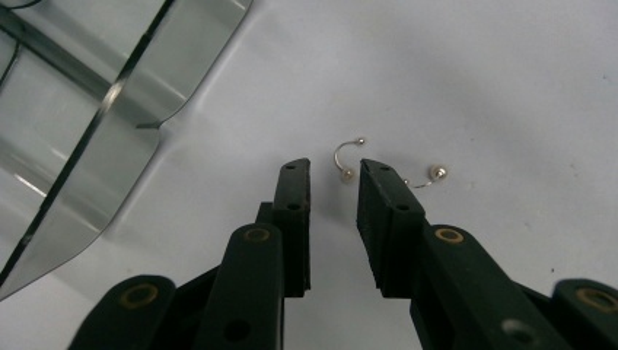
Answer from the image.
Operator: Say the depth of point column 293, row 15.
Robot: ~10.9cm
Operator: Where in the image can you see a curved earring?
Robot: column 347, row 175
